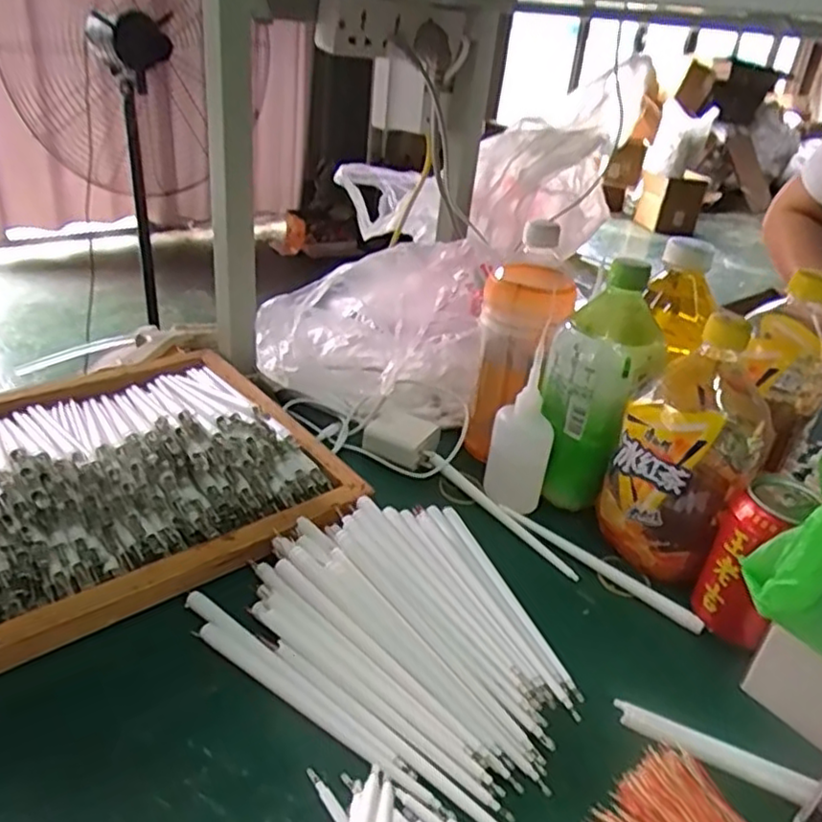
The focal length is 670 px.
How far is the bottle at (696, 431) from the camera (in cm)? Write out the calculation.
Edge pixels: (751, 326), (615, 551)
Real size: about 20.0 cm
Size in pixels = sqrt((751 - 615)^2 + (551 - 326)^2) = 263 px
Depth = focal length * real size / size in pixels = 670 * 20.0 / 263 = 51.0 cm
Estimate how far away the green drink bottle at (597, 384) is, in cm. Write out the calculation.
Edge pixels: (648, 280), (542, 493)
Real size: about 19.5 cm
Size in pixels = sqrt((648 - 542)^2 + (493 - 280)^2) = 238 px
Depth = focal length * real size / size in pixels = 670 * 19.5 / 238 = 54.9 cm
